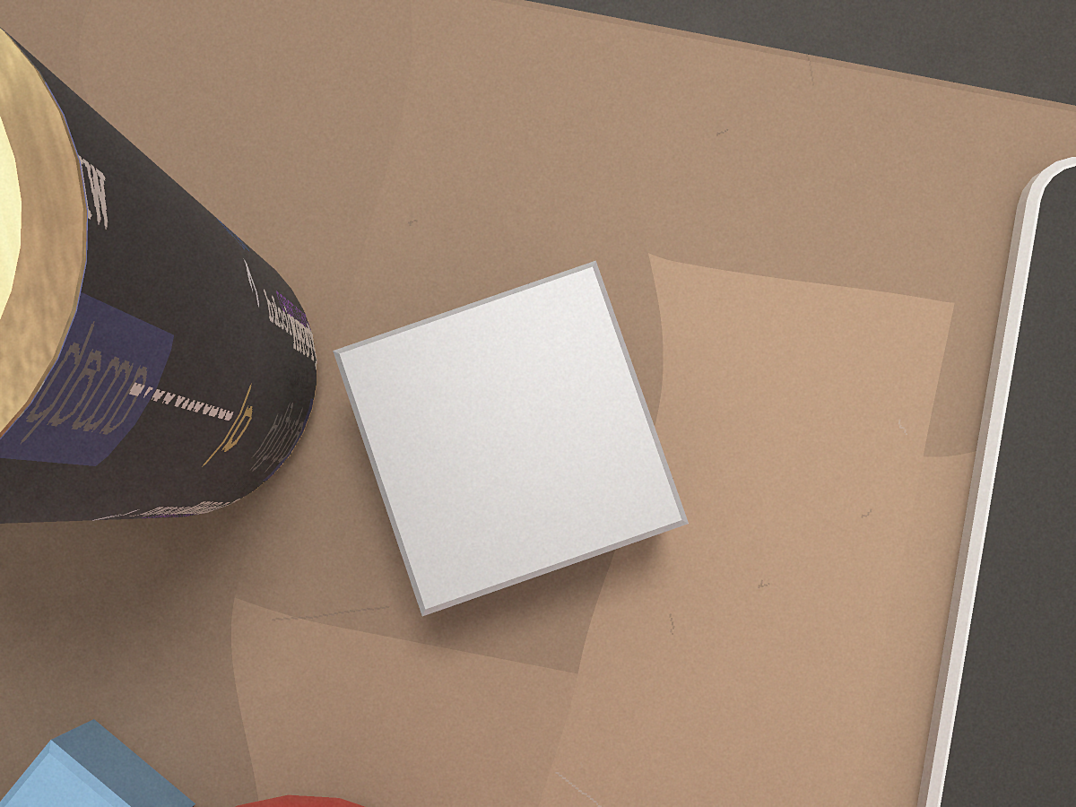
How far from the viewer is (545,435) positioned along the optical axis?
0.674 feet

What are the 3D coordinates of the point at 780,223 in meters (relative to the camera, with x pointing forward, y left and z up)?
(0.252, -0.046, 0.034)

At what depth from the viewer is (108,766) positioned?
0.230 m

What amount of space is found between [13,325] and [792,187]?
0.553 ft

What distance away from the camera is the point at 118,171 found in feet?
0.445

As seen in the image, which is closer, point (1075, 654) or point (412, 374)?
point (412, 374)

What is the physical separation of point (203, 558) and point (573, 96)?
111mm

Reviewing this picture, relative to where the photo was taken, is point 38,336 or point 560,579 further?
point 560,579

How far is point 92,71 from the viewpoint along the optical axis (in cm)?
25.4

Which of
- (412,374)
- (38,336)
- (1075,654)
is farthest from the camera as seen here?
(1075,654)

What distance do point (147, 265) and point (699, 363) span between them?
0.131m

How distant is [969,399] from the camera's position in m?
0.249

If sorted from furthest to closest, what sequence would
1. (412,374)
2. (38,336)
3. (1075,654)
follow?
(1075,654)
(412,374)
(38,336)

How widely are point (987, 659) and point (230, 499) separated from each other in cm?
13.7

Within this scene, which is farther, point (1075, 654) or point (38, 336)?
point (1075, 654)

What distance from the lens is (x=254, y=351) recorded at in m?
0.191

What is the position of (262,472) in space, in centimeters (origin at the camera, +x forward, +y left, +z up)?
(23.3, 4.8, -1.2)

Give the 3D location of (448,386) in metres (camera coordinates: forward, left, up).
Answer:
(0.206, 0.014, 0.003)

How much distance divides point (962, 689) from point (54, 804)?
157 millimetres

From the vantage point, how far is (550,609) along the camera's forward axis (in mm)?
246

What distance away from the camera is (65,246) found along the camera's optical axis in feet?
0.390

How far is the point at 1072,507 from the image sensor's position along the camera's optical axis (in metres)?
0.239

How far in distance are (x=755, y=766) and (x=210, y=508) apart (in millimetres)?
109
